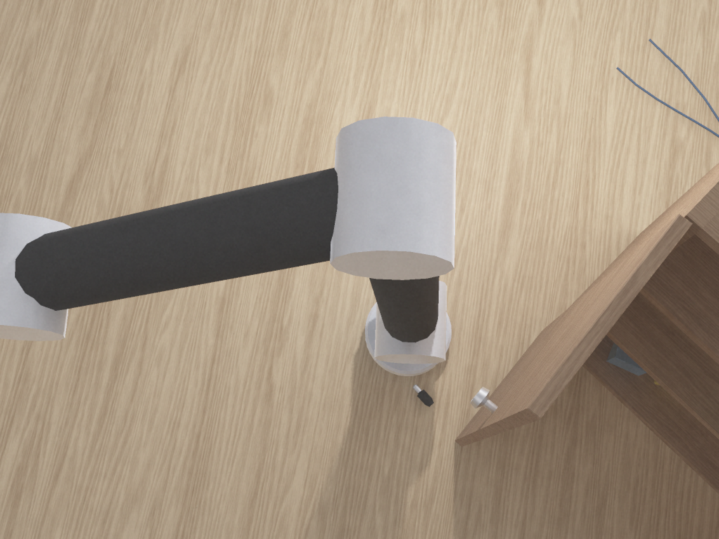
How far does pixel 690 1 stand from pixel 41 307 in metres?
1.19

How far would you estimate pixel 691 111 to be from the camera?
57.50 inches

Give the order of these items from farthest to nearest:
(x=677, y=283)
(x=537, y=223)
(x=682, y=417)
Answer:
(x=537, y=223), (x=682, y=417), (x=677, y=283)

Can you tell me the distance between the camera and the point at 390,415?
1.35 meters

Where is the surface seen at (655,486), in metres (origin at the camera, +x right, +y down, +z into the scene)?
(0.440, 0.322, 1.324)

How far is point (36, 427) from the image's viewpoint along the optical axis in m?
1.35

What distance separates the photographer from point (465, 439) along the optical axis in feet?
4.01

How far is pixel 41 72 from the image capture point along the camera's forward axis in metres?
1.48

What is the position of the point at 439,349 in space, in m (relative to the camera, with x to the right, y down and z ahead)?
(0.110, 0.110, 1.228)

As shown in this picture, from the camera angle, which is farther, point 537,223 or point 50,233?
point 537,223

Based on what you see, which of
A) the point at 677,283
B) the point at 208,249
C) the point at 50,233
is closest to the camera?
the point at 208,249

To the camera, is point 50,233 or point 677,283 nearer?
point 50,233

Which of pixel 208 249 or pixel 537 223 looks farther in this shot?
pixel 537 223

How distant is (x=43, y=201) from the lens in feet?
4.70

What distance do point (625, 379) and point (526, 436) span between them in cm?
17.3

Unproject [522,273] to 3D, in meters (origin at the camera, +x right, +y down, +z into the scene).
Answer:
(0.256, 0.006, 1.400)

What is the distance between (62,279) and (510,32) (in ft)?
3.11

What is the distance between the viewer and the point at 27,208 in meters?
1.43

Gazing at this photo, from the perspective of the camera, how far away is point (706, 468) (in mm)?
1312

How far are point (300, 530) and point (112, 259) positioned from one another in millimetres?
664

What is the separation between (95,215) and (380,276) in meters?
0.81

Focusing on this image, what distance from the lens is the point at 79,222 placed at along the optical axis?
1424 millimetres

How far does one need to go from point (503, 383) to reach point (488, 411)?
160 millimetres
